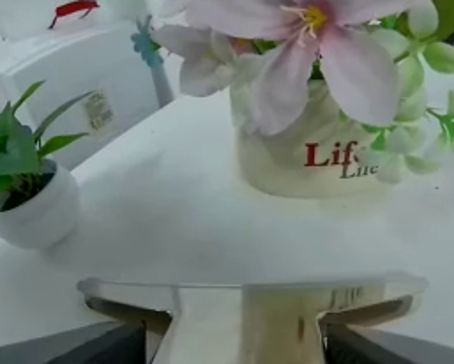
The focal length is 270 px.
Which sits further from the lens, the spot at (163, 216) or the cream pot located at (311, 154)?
The spot at (163, 216)
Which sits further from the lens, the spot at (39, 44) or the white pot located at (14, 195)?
The spot at (39, 44)
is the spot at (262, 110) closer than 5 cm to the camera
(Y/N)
N
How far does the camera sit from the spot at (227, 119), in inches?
Roughly 10.8 in
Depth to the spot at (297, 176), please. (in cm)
Roughly 16.5 cm
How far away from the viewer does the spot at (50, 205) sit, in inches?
Roughly 5.6 in
